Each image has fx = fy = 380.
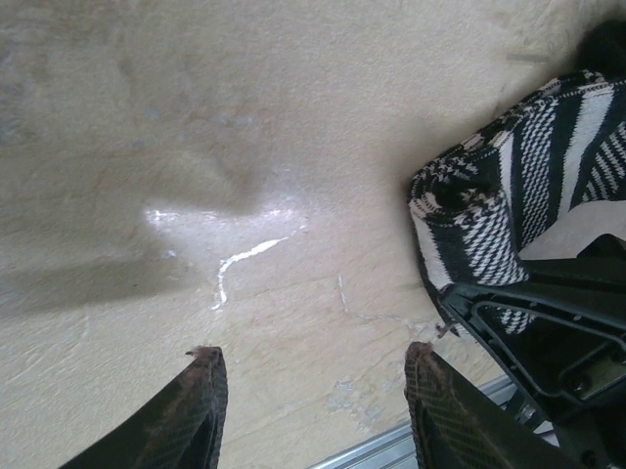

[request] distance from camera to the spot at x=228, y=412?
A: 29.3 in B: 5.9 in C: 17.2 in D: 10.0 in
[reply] B
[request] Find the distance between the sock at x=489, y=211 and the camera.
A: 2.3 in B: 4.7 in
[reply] B
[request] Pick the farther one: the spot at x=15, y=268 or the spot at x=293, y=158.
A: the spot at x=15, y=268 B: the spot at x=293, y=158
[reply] B
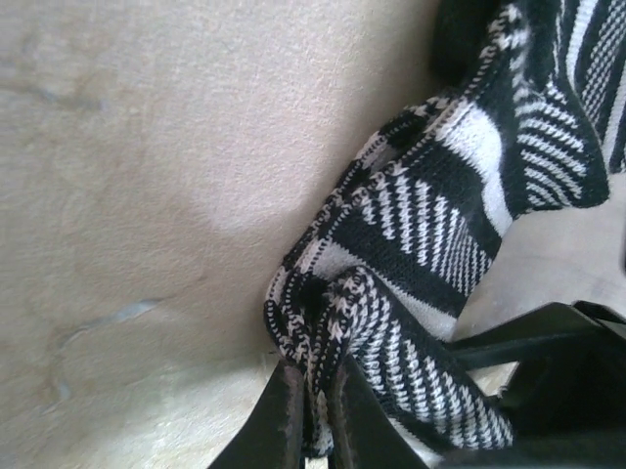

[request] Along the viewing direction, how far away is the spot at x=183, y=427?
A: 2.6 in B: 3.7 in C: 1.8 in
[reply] B
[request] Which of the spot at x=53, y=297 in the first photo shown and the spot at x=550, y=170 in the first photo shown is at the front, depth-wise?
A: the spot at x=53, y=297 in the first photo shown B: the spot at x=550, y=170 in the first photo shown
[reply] A
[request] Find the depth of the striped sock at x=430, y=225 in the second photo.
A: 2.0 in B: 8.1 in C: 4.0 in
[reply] C
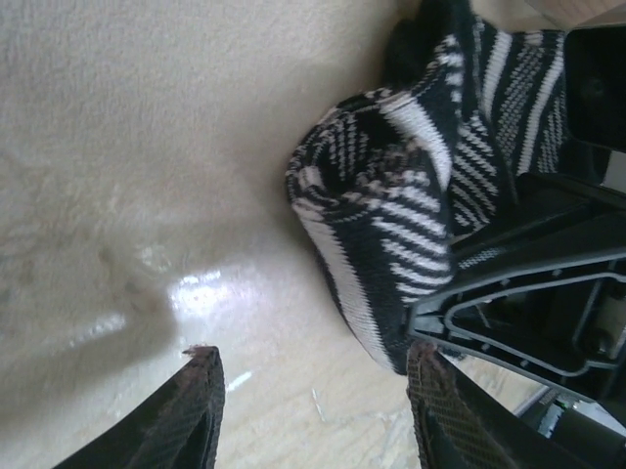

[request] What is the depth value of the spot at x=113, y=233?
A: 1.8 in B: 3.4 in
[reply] B
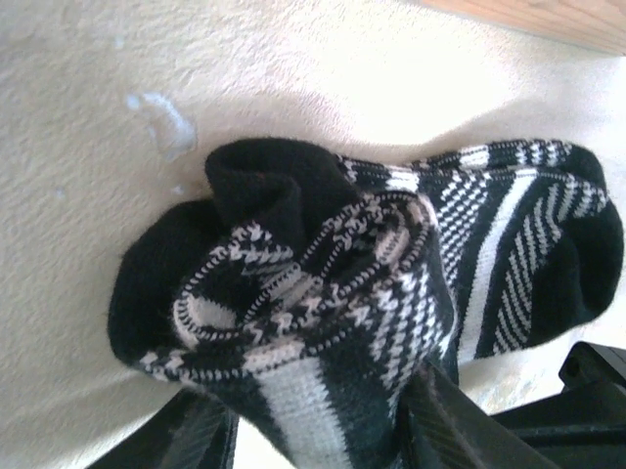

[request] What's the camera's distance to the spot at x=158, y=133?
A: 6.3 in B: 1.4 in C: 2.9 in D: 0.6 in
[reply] C
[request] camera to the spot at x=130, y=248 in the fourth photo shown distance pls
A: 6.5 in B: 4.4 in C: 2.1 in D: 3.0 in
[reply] D
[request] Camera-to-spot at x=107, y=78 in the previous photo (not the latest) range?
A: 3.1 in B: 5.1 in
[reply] A
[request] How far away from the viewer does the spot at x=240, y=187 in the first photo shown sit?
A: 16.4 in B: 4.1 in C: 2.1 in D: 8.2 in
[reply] B
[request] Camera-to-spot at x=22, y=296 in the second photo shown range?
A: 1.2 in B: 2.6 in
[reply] B
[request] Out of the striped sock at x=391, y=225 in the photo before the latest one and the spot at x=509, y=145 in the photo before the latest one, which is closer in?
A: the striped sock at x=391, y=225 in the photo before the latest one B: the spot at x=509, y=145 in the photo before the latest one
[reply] A
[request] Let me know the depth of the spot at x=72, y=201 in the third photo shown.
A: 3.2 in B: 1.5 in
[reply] A
